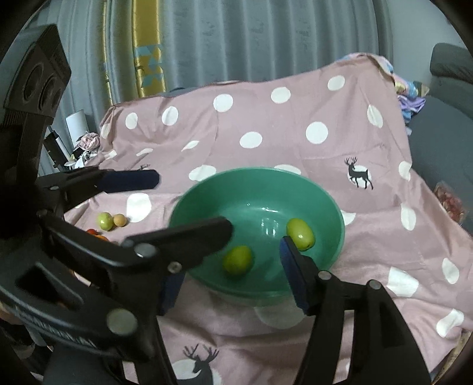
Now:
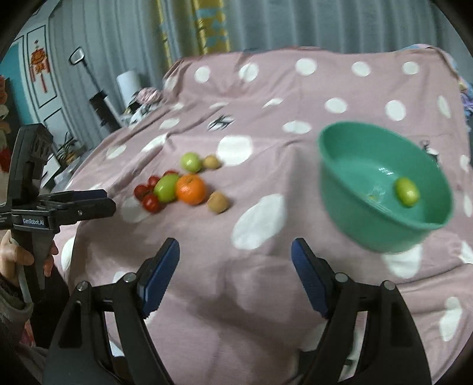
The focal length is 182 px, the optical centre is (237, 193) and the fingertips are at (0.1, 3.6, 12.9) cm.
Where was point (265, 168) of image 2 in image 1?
[154, 226]
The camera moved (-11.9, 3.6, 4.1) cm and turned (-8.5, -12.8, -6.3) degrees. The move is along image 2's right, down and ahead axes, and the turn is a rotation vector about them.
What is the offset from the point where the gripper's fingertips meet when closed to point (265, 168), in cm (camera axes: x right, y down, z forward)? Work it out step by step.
In image 1: (154, 226)
Lens distortion: too large to triangulate
Estimated depth ~ 26.8 cm
Right of the camera = (x - centre x) * depth / focal length = (265 - 237) * 26.8 / 182 = 4.1 cm
Down from the camera = (y - centre y) * depth / focal length = (168 - 193) * 26.8 / 182 = -3.7 cm
From the fingertips = (right, down, depth) - fingertips = (4.1, -3.7, 26.8) - (0.1, 3.6, 12.9) = (4.0, -7.3, 13.9) cm
Would the fingertips close on that exact spot? no
